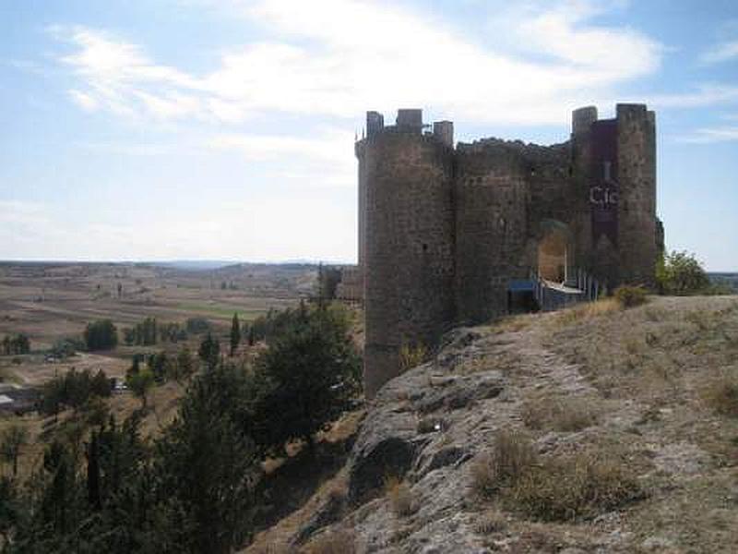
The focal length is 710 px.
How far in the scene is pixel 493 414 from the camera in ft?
32.6

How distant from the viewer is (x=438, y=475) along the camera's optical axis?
343 inches

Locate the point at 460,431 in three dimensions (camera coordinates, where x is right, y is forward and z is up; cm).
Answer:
(128, 992, -215)

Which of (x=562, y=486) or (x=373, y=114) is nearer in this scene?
(x=562, y=486)

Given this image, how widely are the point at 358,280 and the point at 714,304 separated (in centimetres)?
3167

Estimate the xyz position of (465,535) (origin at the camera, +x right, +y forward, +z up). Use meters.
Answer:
(0.89, 6.55, -2.38)

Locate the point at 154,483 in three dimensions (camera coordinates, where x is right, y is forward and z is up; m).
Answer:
(-4.18, 13.88, -4.02)

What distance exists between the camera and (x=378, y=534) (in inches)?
312

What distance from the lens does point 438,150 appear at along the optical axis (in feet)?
64.1

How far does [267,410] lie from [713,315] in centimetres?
1401

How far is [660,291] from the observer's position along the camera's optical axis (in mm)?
20453

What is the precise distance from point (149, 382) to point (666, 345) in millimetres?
48822

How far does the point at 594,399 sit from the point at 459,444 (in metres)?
1.87

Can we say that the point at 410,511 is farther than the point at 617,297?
No

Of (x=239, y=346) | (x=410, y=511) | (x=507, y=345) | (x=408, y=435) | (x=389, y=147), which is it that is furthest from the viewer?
(x=239, y=346)

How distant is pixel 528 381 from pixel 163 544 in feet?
20.7

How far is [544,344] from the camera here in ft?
44.7

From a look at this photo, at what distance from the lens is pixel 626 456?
7.25 m

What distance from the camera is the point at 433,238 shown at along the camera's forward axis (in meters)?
19.5

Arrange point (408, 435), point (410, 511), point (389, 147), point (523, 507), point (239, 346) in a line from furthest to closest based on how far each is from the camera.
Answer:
point (239, 346) > point (389, 147) > point (408, 435) > point (410, 511) > point (523, 507)

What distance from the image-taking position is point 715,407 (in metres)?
8.02

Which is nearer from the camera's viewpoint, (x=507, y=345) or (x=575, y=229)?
(x=507, y=345)

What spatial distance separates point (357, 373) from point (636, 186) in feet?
36.2
